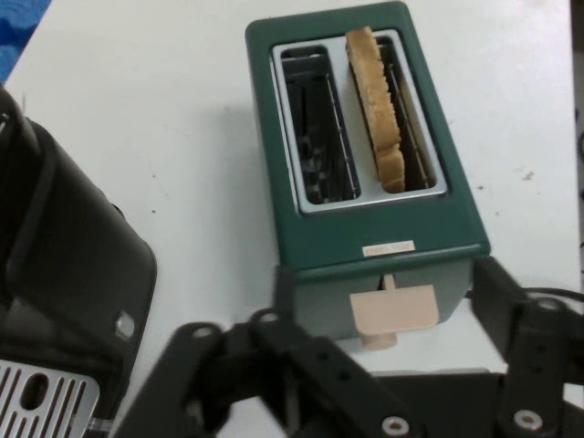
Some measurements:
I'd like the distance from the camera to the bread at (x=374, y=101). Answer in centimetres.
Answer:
31.8cm
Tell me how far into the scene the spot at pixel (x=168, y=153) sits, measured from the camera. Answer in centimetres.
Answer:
55.1cm
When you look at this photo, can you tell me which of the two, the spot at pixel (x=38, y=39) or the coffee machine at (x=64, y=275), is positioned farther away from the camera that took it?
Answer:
The spot at pixel (x=38, y=39)
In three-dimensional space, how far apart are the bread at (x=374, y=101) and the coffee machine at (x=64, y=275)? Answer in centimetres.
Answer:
21.3cm
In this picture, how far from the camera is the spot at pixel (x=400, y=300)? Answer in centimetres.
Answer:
31.5cm
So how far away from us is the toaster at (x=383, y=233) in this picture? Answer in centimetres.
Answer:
32.5cm
